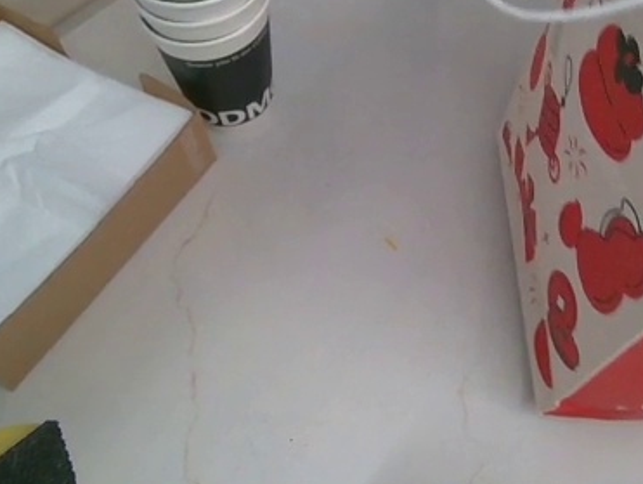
In terms of distance from the camera, by what margin does the spot at (x=47, y=75) exceed the spot at (x=141, y=413) in millimetres? Reply in plain English.
=> 81 mm farther.
If I'm looking through this camera, how far away is the spot at (x=408, y=408) in millimetres? Reply in plain English.
=> It's about 417 mm away.
Give me the range from the camera to the spot at (x=441, y=177). (in millimetres) Reply in plain English.
=> The spot at (x=441, y=177) sits about 492 mm away.
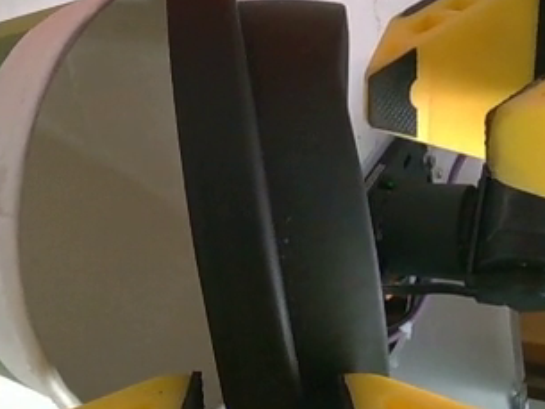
If I'm looking through this camera, how far away is the spot at (x=254, y=74) in millimetres? Reply in plain English.
=> It's about 91 mm away.
Give me the range from the camera to the spot at (x=285, y=152). (in millimetres) Reply in plain English.
=> The spot at (x=285, y=152) sits about 90 mm away.
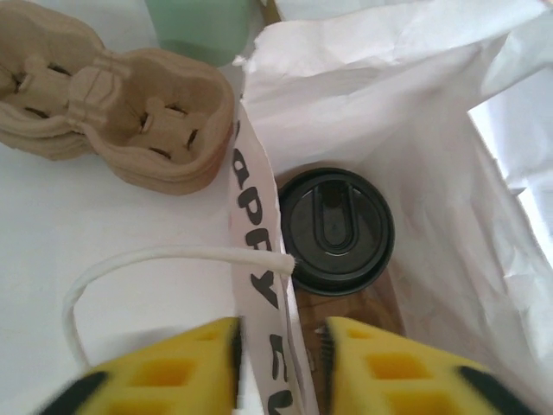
If I'm looking through this camera, how far away is the spot at (x=346, y=367) in millimetres? Reply in plain English.
=> It's about 65 mm away.
Give me the range from the camera to the spot at (x=98, y=353). (in millimetres) Reply in plain English.
=> The spot at (x=98, y=353) sits about 308 mm away.
